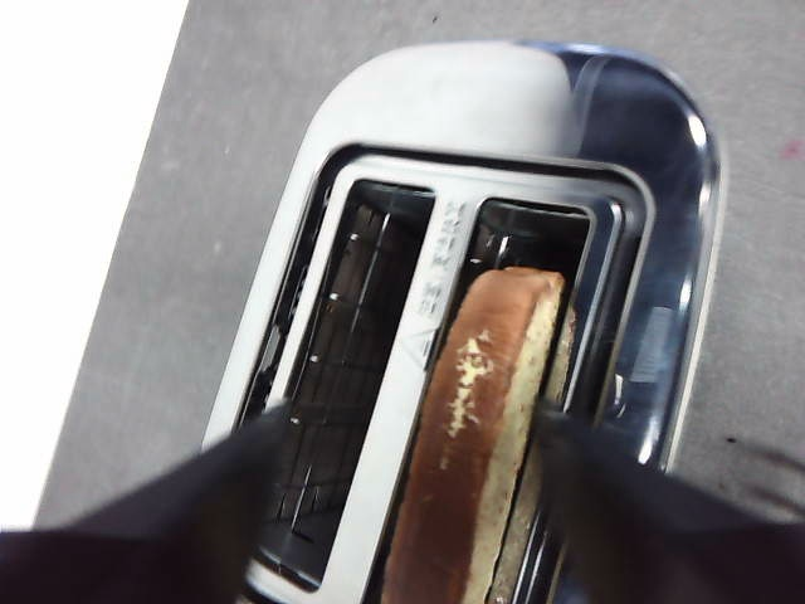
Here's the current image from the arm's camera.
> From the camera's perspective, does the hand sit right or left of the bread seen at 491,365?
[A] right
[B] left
[B]
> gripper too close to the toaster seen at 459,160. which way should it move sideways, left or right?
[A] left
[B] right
[A]
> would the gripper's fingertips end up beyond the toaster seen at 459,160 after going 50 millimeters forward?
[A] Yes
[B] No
[B]
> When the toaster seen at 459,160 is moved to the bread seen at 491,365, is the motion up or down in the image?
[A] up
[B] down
[B]
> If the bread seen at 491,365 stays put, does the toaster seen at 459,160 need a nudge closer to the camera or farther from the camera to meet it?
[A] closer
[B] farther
[A]
